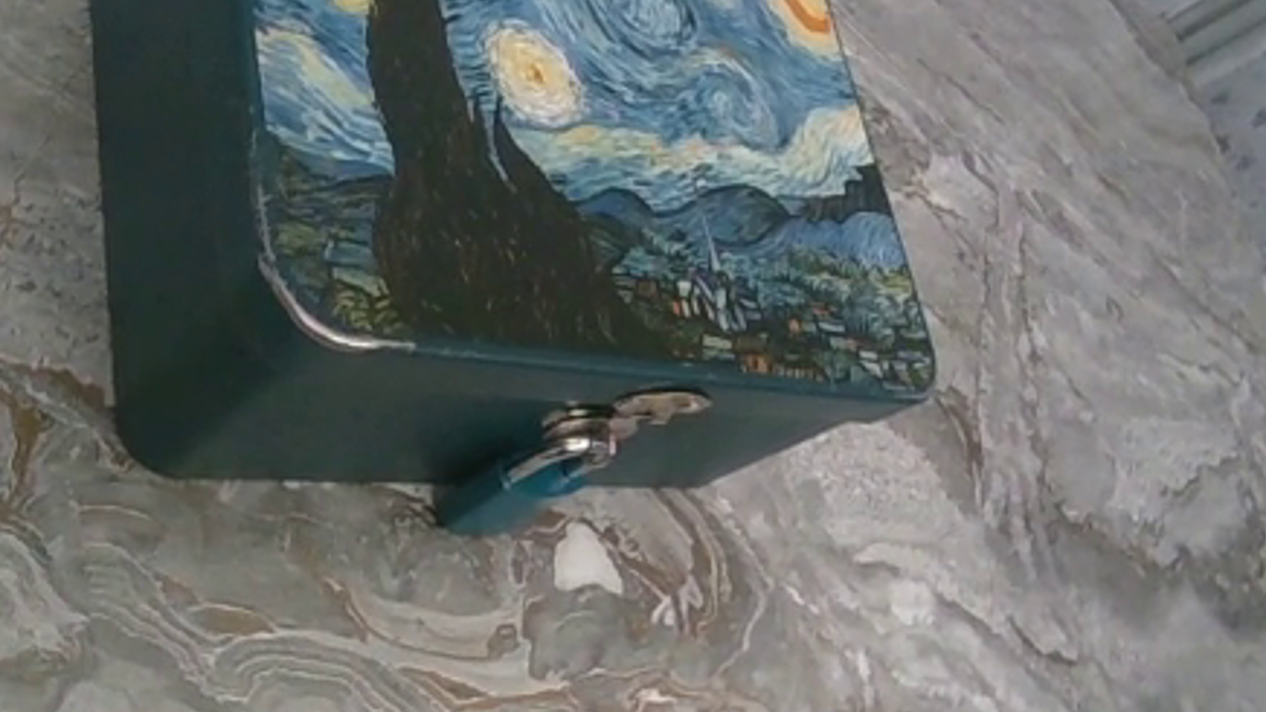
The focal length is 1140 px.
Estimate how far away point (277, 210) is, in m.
0.171
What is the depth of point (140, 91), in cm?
21.8
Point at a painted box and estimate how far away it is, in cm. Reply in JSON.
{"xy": [541, 117], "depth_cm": 21.5}
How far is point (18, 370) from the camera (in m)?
0.215
